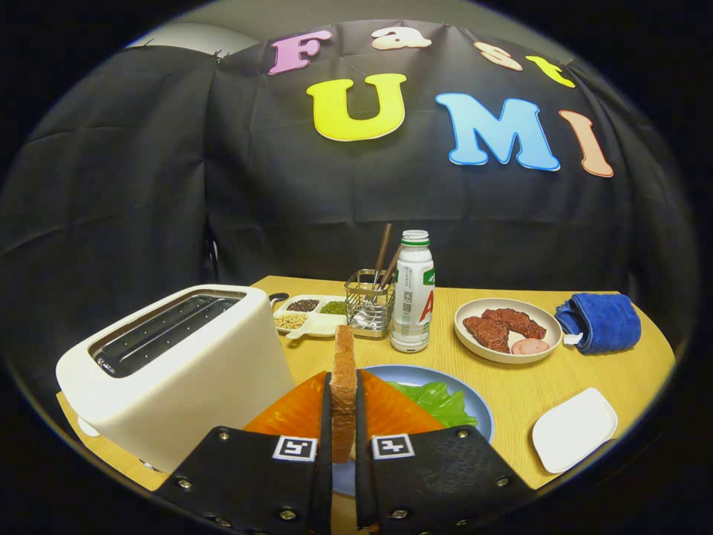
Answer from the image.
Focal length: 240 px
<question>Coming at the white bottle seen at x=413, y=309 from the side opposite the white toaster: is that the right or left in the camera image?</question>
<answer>right</answer>
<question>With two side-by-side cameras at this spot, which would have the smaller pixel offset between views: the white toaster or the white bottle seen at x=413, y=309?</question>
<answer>the white bottle</answer>
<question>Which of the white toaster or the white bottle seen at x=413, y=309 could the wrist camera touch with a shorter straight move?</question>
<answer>the white toaster</answer>
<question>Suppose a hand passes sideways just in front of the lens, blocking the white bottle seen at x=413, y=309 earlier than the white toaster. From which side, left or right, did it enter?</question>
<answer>right</answer>
